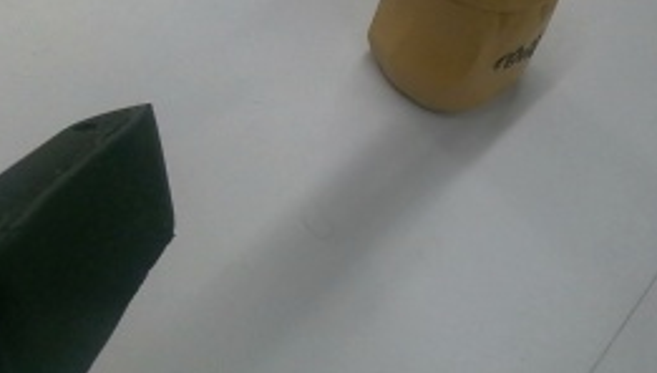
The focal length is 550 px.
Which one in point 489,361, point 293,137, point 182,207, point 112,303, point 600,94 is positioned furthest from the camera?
point 600,94

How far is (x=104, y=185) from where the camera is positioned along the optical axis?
7.5 centimetres

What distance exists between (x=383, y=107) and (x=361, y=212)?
0.059 m

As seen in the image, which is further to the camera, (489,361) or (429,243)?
(429,243)

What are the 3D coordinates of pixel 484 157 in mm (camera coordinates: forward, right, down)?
(241, 71, -13)

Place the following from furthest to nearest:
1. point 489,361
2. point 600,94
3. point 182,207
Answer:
point 600,94 → point 182,207 → point 489,361

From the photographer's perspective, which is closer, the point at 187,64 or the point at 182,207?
the point at 182,207

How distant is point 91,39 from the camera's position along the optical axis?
0.259 meters

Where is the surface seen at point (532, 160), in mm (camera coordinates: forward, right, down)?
(243, 95, -12)

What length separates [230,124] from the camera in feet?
0.784

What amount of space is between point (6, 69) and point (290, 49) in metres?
0.119

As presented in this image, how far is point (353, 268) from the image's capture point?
0.676ft

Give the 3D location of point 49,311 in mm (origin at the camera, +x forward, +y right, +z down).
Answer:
(66, -31, 14)

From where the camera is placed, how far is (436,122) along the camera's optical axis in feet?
0.820

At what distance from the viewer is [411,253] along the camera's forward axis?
0.212 m

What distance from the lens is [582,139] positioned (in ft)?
0.830

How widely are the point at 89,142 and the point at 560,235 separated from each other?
19.6cm

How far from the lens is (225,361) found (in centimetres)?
18.5

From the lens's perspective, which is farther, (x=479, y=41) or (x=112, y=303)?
(x=479, y=41)

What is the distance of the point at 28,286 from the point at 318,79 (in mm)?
207

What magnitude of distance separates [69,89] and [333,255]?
0.132 m

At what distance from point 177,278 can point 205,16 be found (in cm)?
13.8

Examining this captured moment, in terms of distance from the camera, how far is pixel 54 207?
66 mm
